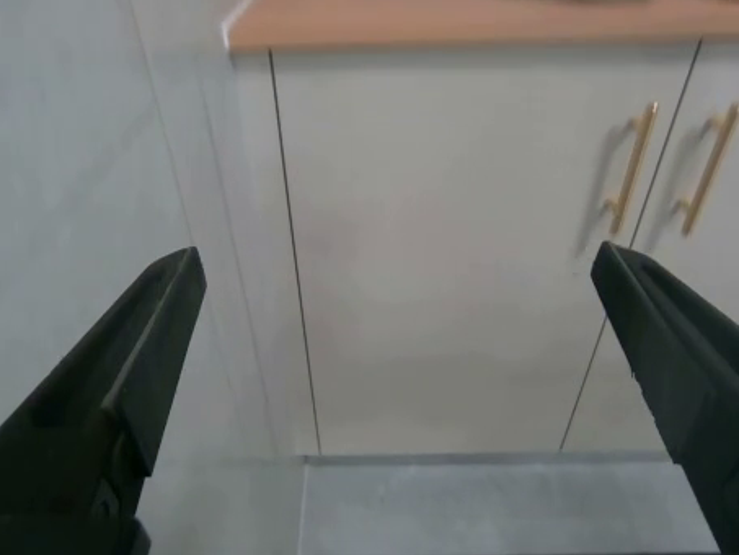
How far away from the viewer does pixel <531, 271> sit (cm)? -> 62.7
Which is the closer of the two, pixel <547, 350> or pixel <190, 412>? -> pixel <190, 412>
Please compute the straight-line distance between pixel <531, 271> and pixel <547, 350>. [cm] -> 14.1
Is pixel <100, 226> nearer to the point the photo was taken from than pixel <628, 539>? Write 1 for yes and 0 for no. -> 1
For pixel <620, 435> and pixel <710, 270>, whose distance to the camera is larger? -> pixel <620, 435>
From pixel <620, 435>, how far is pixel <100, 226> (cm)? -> 82.5
